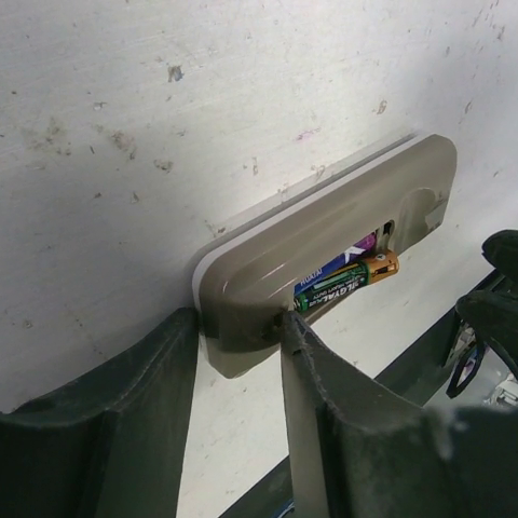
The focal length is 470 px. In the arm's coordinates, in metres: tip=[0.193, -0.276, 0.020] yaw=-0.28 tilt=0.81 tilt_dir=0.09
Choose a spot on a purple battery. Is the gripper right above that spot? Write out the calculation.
Purple battery: at (369, 240)
Spot straight below the gripper: (238, 317)
Offset right in the picture: about 0.058 m
Offset up in the picture: about 0.007 m
Picture right, in the arm's axes = (cos(yaw), sin(yaw)) = (cos(-0.28), sin(-0.28)) = (0.961, -0.276)
Picture up, in the arm's axes = (-sin(yaw), cos(yaw)) = (0.276, 0.961)
Move = offset right * picture right + offset up * picture up = 0.058 * (0.961, -0.276) + 0.007 * (0.276, 0.961) = (0.058, -0.009) m
Goal = tip + move = (0.193, -0.276) + (0.058, -0.009) = (0.251, -0.285) m
Length of the move = sqrt(0.058^2 + (-0.009)^2) = 0.059 m
Lined up (within 0.02 m)? 0.059 >= 0.02, so no
